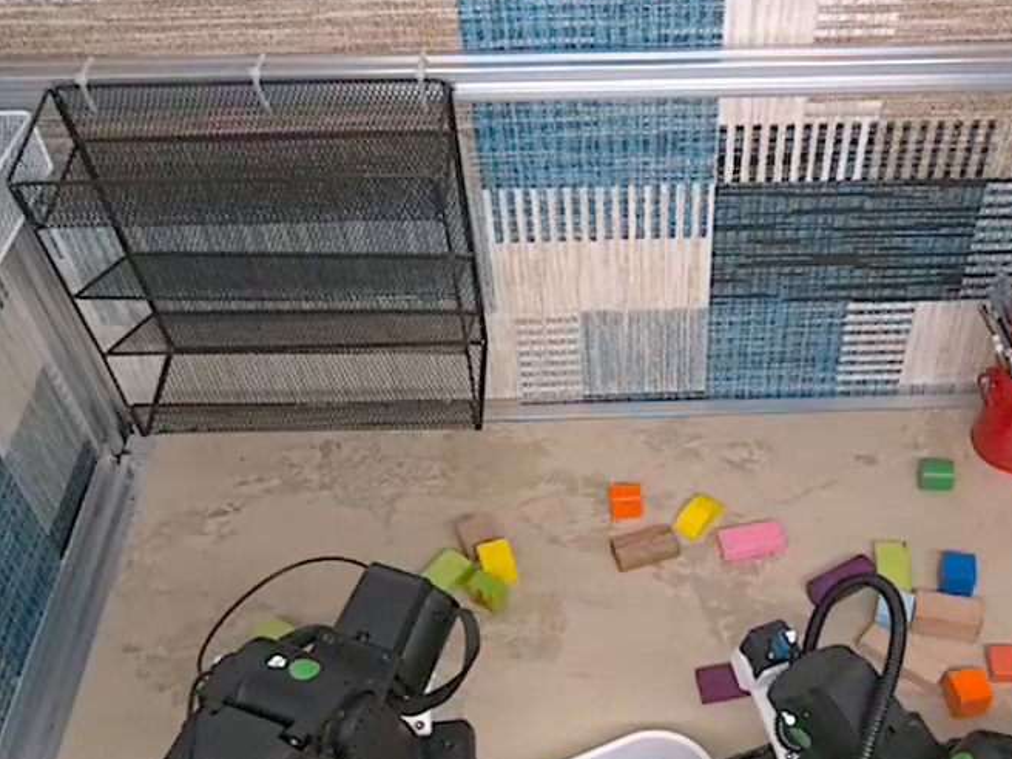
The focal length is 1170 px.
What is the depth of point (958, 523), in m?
1.15
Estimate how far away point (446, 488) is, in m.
1.17
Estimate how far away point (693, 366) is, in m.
1.24
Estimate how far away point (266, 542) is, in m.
1.14
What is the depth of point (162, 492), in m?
1.19
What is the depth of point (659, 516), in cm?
114.6
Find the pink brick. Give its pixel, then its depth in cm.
(745, 542), 111.6 cm
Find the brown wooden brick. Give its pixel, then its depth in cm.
(642, 545), 110.6 cm
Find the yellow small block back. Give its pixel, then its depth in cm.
(701, 512), 114.1 cm
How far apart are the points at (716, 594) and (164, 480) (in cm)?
58.3
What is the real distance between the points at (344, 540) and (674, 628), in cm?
33.4
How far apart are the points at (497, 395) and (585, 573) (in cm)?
25.1
